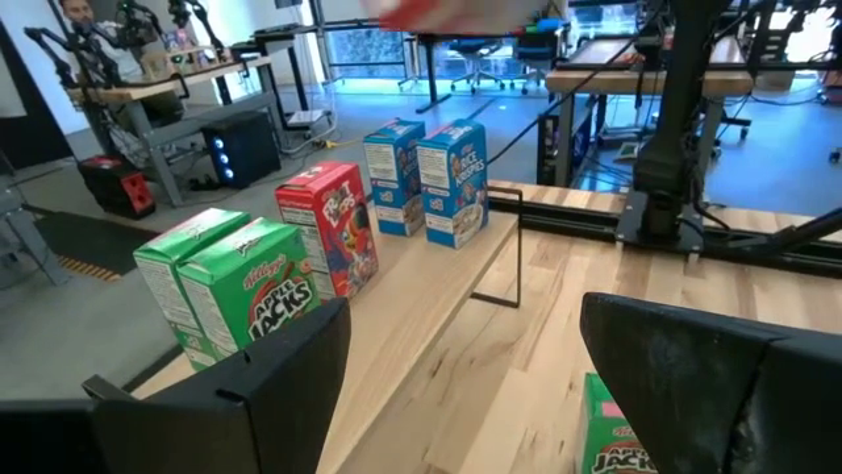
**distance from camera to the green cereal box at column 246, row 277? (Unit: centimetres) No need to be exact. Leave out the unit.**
27

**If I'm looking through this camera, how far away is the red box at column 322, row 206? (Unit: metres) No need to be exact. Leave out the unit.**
0.36

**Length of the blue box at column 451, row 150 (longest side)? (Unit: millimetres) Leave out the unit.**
132

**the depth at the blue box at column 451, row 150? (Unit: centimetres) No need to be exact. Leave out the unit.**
42

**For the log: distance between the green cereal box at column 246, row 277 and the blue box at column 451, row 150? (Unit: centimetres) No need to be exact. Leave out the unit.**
24

